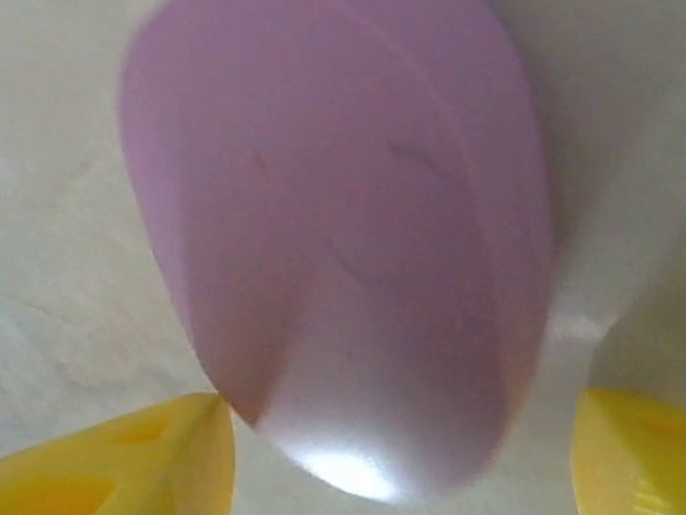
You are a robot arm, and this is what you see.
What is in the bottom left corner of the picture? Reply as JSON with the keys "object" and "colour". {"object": "gripper finger", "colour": "yellow"}
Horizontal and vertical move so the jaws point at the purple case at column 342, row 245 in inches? left 0.2 / up 1.5
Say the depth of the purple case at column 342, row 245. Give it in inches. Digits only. 2.5
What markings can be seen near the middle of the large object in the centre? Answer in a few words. A few short, thin, dark marks
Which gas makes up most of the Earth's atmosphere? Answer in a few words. Nitrogen
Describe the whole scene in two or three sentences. A smooth, glossy purple-pink object with a rounded outline fills the middle of the view, lying on a pale surface with faint mottling. A bright reflection shines near its lower end, and its top is cut off by the edge of the photo. Two yellow gripper fingers reach in from the bottom corners.
